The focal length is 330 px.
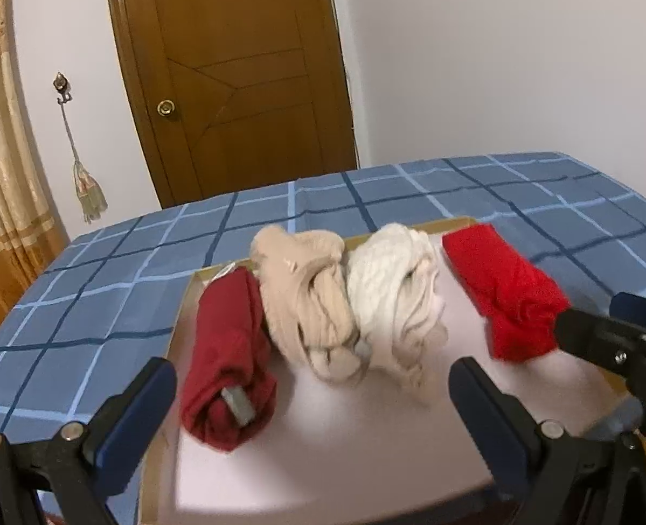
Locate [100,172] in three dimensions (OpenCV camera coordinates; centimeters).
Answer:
(-85.9, -35.6, 103.4)

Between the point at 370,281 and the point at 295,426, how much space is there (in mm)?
114

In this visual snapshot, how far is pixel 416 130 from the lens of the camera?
1139 mm

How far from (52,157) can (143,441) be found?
136.2 centimetres

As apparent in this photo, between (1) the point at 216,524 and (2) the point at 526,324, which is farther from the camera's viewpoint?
(2) the point at 526,324

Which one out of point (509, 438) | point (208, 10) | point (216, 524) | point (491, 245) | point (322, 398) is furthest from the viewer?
point (208, 10)

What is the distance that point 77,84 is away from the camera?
2.740 feet

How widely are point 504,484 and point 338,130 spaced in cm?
150.0

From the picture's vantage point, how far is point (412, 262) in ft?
0.78

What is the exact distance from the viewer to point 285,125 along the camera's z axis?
130.0cm

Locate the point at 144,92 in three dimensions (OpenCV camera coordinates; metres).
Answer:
(-0.664, -0.640, 0.985)

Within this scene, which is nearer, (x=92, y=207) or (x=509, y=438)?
(x=509, y=438)

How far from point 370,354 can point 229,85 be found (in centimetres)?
125.3

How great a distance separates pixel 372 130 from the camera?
141.2 centimetres

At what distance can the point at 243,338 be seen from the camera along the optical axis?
188 mm

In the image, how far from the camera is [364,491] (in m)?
0.15

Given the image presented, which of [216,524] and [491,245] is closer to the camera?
[216,524]

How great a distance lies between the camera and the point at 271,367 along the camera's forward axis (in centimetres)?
24.7

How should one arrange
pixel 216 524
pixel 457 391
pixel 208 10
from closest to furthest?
pixel 457 391 < pixel 216 524 < pixel 208 10

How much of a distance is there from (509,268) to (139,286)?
411 millimetres

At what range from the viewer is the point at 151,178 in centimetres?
114.5

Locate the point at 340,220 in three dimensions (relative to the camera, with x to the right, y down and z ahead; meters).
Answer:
(0.023, -0.057, 0.446)

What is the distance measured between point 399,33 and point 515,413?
126.1cm
